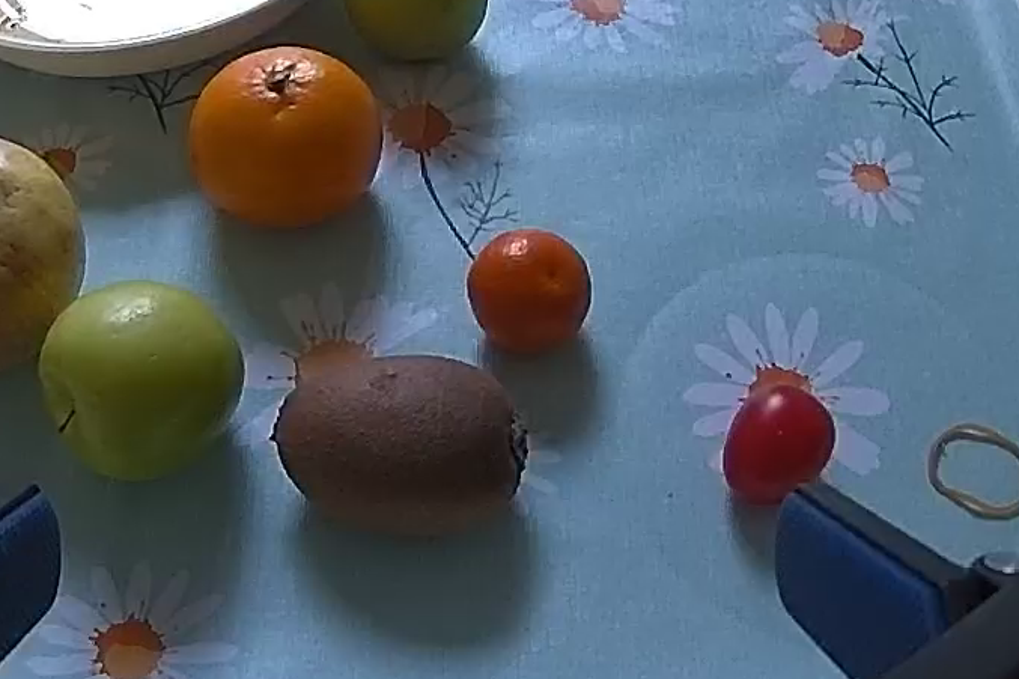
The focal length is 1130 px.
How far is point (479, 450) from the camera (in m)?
0.29
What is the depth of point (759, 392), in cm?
32.9
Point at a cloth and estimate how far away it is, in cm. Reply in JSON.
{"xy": [816, 155], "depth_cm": 38.8}
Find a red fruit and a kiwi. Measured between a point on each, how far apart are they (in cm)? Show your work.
Red fruit: at (783, 434), depth ≈ 29.6 cm
Kiwi: at (390, 441), depth ≈ 28.6 cm
Difference in the image plane ≈ 10.8 cm
Depth difference = 29.6 − 28.6 = 1.0 cm
Total distance = √(difference in the image plane² + depth difference²) = √(10.8² + 1.0²) = 10.8 cm
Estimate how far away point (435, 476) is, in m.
0.28
